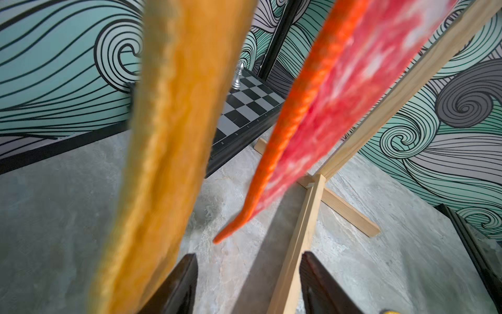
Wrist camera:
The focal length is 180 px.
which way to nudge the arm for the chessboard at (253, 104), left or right right
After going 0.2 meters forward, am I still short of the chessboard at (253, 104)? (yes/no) Yes.
